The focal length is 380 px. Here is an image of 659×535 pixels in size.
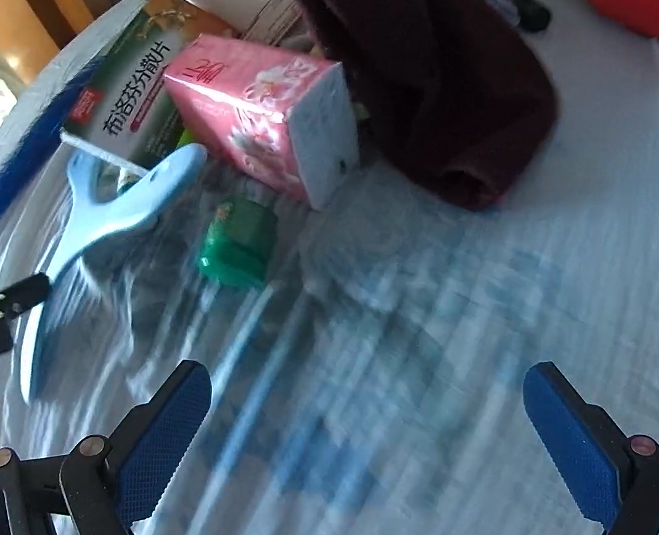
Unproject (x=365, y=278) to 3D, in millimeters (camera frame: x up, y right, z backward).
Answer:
(-6, 21, -216)

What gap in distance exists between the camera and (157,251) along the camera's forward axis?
251 millimetres

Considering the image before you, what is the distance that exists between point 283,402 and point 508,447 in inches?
4.80

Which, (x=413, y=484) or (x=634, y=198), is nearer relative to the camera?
(x=413, y=484)

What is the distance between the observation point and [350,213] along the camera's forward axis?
234 mm

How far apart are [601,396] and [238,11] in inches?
14.39

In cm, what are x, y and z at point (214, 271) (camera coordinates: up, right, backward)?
(-0.3, -6.5, -21.0)

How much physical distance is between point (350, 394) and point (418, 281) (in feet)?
0.239

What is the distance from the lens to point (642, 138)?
0.213 metres

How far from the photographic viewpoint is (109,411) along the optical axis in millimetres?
213

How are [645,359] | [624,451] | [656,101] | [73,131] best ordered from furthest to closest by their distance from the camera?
[656,101] > [73,131] > [645,359] > [624,451]

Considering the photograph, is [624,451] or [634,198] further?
[634,198]

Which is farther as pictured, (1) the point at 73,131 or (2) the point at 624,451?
(1) the point at 73,131

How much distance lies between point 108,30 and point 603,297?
72.0cm

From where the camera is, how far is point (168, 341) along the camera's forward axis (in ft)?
0.733

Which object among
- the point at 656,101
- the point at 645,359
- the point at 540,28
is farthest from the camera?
the point at 540,28

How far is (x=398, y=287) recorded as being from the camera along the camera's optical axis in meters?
0.210

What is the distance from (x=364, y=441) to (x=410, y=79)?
197 millimetres

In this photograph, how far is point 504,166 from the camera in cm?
20.0

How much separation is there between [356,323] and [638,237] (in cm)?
19.4

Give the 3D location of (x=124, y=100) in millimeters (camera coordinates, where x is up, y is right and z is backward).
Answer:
(111, -143, -215)

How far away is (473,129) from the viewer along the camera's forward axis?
20.6cm

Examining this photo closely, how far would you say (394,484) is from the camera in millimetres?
170
